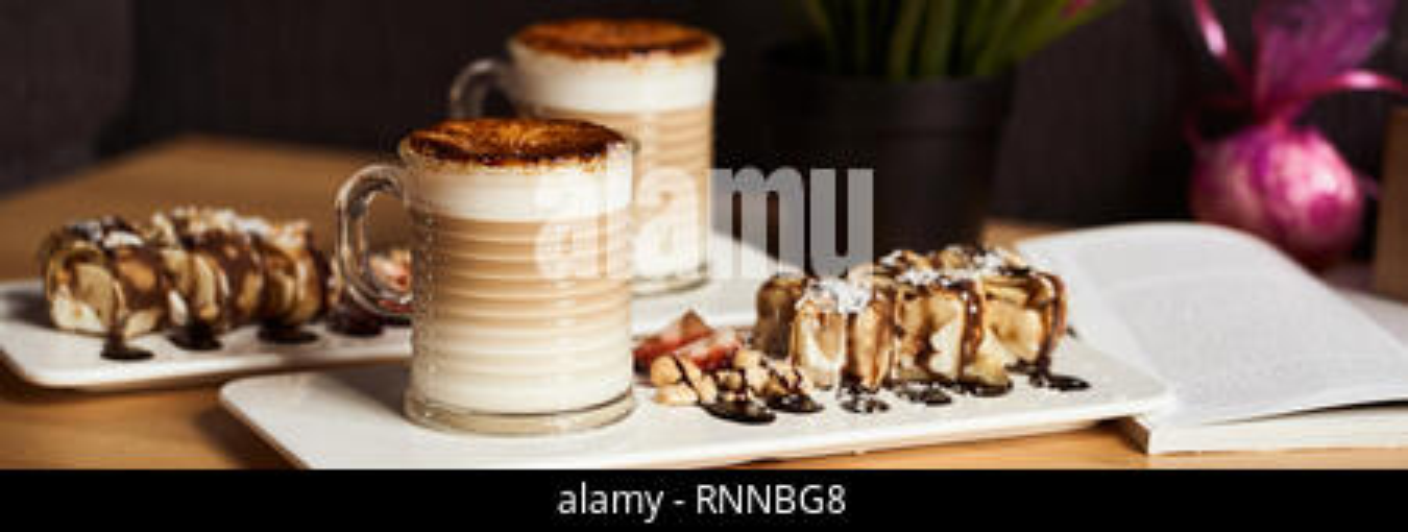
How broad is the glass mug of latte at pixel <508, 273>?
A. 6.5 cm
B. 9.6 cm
B.
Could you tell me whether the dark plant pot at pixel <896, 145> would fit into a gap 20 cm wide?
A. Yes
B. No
A.
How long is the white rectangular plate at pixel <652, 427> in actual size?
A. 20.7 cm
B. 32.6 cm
B.
